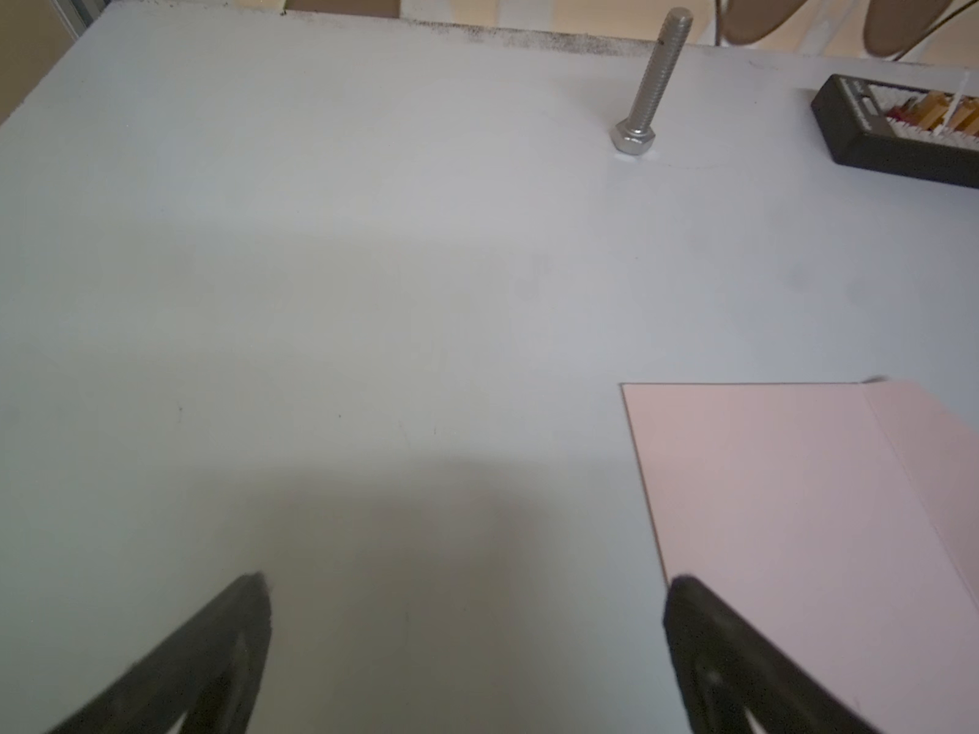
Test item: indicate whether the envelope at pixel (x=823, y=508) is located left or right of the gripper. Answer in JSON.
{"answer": "right"}

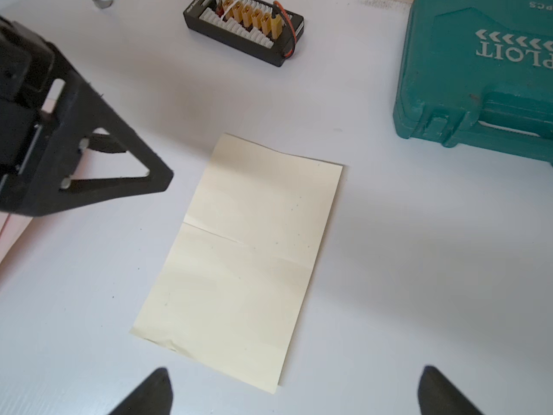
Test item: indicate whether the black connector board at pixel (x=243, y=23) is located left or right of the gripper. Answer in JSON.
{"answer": "left"}

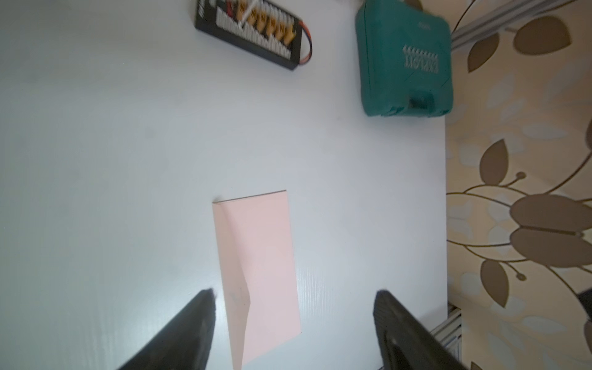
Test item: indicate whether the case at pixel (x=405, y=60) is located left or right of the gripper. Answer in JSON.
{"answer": "right"}

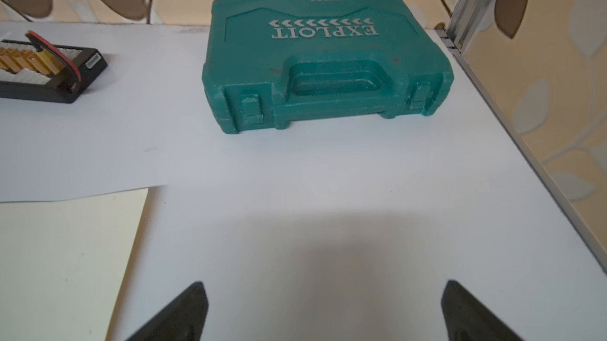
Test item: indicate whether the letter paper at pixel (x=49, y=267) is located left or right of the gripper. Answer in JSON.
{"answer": "left"}

